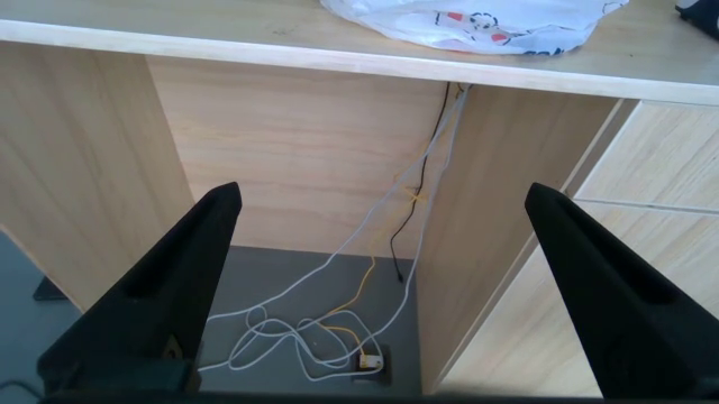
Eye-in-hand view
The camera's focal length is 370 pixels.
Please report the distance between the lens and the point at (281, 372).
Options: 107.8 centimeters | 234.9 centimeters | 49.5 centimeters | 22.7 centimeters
107.8 centimeters

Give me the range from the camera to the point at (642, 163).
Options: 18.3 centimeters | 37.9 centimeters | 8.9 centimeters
37.9 centimeters

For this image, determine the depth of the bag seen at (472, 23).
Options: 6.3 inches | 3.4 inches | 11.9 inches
11.9 inches

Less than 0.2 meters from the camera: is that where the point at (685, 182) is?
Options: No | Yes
No

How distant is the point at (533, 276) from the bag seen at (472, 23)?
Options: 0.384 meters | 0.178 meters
0.384 meters

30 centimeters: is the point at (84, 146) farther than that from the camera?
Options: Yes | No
Yes

